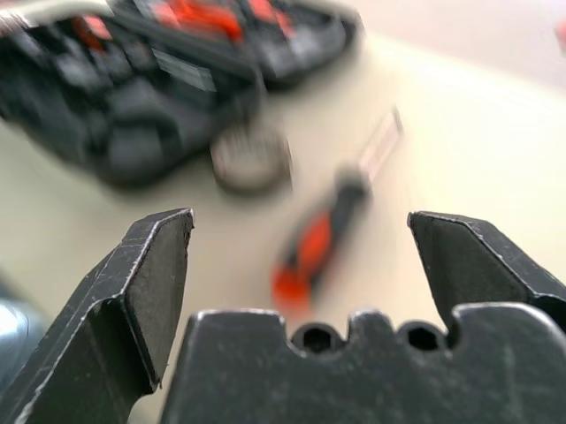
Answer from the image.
Determine the distance from the spot at pixel x=120, y=246 to the spot at pixel x=290, y=260. I need it in centimetres. Answer: 10.8 centimetres.
How much distance lies between the spot at pixel x=60, y=97 and the spot at pixel x=281, y=170, point to point, in centimetres? Answer: 18.2 centimetres.
How far is the spot at pixel x=120, y=246 from where the picture was taken, in centimetres? Answer: 7.0 centimetres.
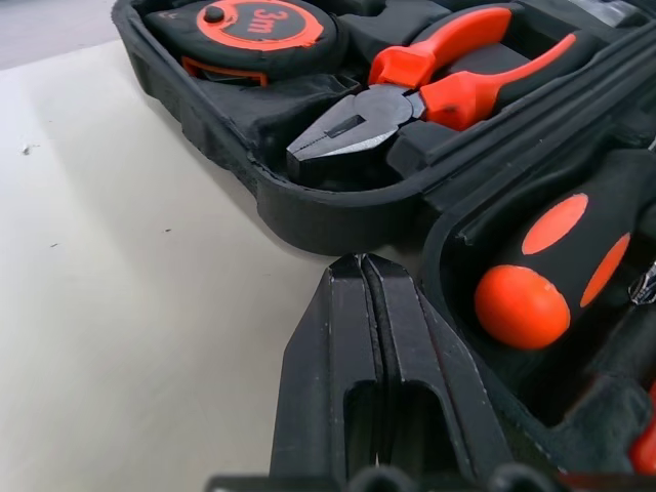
Determine the distance from the spot at pixel x=440, y=115 to the spot at pixel x=565, y=133. I need it in centimetres. Answer: 3.8 centimetres.
How much distance lies between the spot at pixel x=189, y=274 and the spot at pixel x=245, y=396, point to point, in centimetres? Answer: 3.7 centimetres.
How far is the spot at pixel x=189, y=274 from where the picture was taken, in centimetres? Answer: 10.6 centimetres.
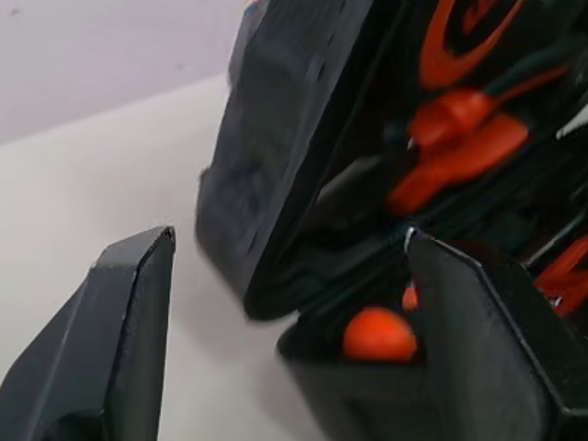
Determine the distance from the spot at pixel x=381, y=203 to the spot at pixel x=561, y=237. I need it in centimetres. Answer: 5.8 centimetres.
How much distance lies between the spot at pixel x=60, y=315 and the spot at pixel x=311, y=118, point to point, in centimetres? Answer: 5.4 centimetres.
How far is the spot at pixel x=5, y=151 from where the picture was taken, in centimetres? Answer: 25.3 centimetres.
